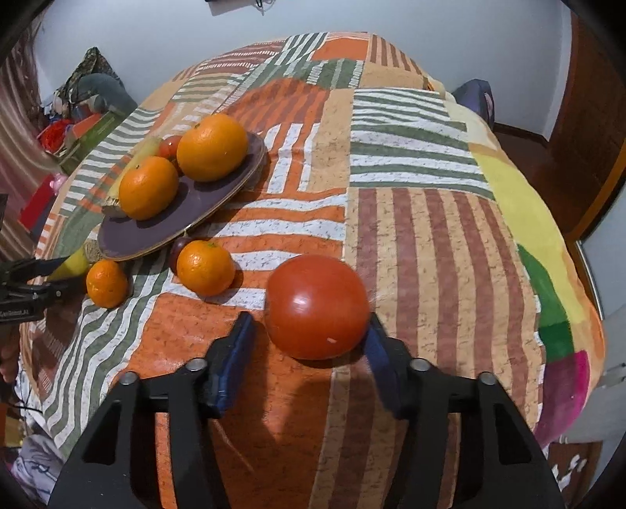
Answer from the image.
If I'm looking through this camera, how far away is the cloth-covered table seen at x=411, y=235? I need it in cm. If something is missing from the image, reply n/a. roughly 14 cm
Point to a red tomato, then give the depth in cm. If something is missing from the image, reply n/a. x=317, y=307, 9 cm
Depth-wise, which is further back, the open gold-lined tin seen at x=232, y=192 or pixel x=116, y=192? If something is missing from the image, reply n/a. n/a
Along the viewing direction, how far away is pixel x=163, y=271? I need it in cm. roughly 16 cm
